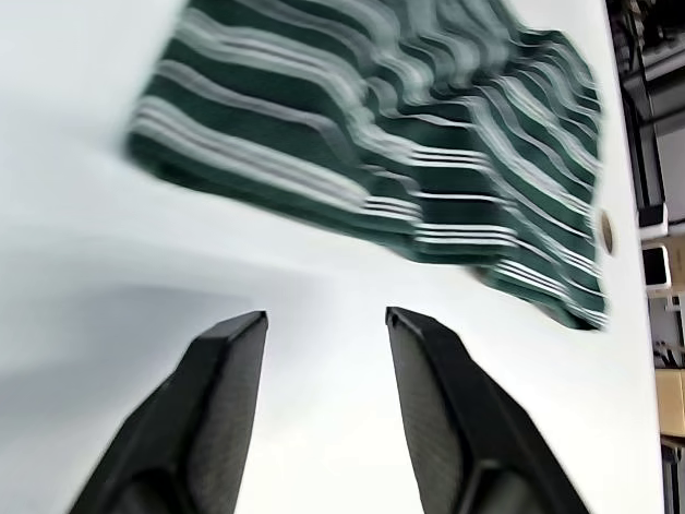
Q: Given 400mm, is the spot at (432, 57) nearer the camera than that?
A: yep
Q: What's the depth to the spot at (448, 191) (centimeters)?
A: approx. 18.9cm
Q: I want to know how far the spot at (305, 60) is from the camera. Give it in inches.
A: approx. 5.6in
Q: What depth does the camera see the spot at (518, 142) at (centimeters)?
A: approx. 24.1cm
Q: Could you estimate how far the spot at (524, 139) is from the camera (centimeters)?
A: approx. 24.9cm
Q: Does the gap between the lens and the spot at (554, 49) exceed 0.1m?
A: yep
